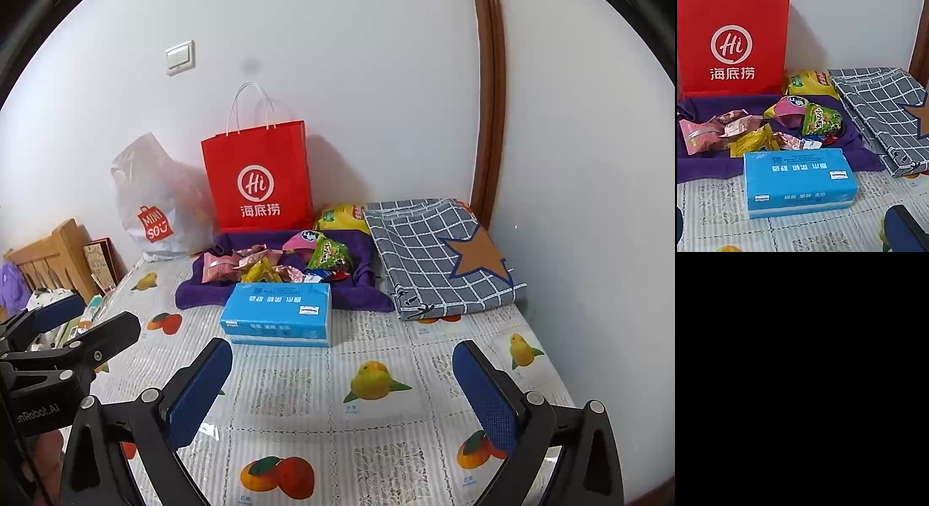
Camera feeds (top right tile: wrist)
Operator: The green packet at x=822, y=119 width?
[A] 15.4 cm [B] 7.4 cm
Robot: B
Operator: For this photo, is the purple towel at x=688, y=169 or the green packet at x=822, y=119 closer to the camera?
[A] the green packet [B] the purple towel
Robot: B
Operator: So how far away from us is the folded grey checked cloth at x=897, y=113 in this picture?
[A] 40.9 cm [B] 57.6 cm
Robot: B
